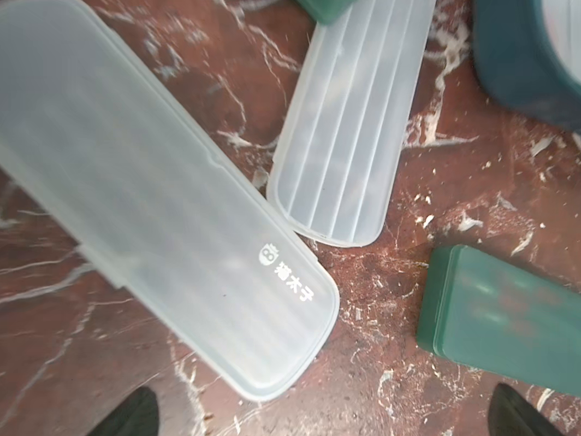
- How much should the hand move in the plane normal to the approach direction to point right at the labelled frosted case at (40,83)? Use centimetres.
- To center the labelled frosted case at (40,83) on the tool axis, the gripper moves 13 cm to the left and 5 cm up.
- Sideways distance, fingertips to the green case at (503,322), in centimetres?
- To line the gripper up with the green case at (503,322), it needs to move 12 cm to the right.
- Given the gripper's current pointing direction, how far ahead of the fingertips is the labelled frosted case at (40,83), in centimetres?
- Only counting the approach direction, the labelled frosted case at (40,83) is forward of the fingertip plane by 11 cm.
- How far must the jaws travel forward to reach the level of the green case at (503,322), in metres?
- Only counting the approach direction, the green case at (503,322) is forward of the fingertip plane by 0.13 m.
